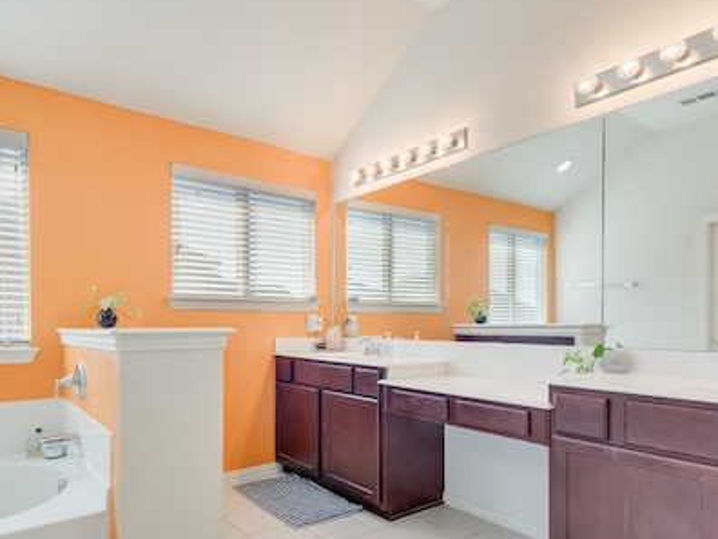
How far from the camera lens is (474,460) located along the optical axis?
2869 millimetres

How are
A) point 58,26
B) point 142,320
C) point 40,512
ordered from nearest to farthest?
point 40,512 < point 58,26 < point 142,320

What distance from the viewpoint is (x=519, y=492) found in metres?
2.67

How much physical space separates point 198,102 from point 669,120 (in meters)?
2.59

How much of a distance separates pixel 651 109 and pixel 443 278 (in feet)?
4.40

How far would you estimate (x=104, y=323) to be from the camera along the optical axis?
94.7 inches

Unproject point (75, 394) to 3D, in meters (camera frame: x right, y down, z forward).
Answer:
(-1.54, 0.68, 2.15)

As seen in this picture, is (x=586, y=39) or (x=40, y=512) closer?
(x=40, y=512)

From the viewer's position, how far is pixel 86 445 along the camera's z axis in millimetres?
1972

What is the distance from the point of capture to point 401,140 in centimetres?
349

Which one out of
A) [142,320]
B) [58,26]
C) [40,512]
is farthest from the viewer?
[142,320]

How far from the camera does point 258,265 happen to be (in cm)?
347

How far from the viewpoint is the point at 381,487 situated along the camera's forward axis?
2.67 metres

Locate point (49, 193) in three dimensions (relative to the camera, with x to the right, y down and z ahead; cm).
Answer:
(-187, -46, 248)

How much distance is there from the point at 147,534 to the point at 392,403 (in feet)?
4.84

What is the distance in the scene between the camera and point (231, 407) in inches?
125

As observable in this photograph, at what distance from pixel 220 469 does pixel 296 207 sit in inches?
92.0

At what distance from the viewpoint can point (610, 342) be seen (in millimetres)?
2429

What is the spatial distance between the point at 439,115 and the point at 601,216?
122 centimetres

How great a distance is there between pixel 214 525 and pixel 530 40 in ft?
9.80

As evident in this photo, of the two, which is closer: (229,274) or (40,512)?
(40,512)

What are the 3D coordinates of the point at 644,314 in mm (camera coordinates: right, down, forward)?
(1273, 233, 2368)
